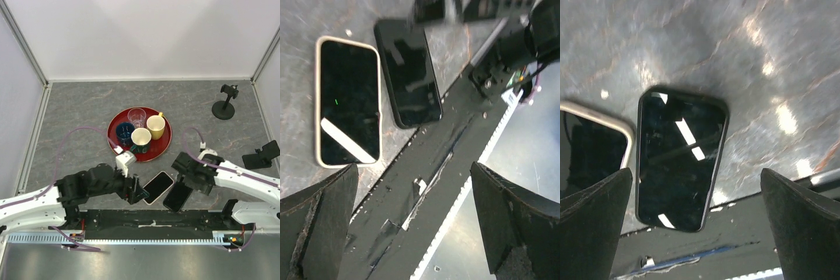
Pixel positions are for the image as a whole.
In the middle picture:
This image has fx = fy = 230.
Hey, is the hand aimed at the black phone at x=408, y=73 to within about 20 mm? no
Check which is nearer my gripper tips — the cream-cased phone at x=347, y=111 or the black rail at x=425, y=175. the cream-cased phone
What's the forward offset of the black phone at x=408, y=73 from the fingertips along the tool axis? about 189 mm
